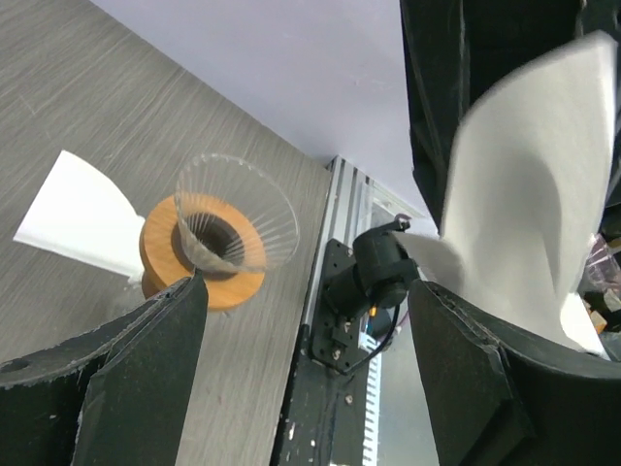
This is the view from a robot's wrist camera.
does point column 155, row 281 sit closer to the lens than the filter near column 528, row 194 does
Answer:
Nope.
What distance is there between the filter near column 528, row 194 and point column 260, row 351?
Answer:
Best guess: 40.5 centimetres.
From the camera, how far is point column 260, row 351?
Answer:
I'd estimate 47.4 centimetres.
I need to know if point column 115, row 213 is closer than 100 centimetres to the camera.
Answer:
Yep.
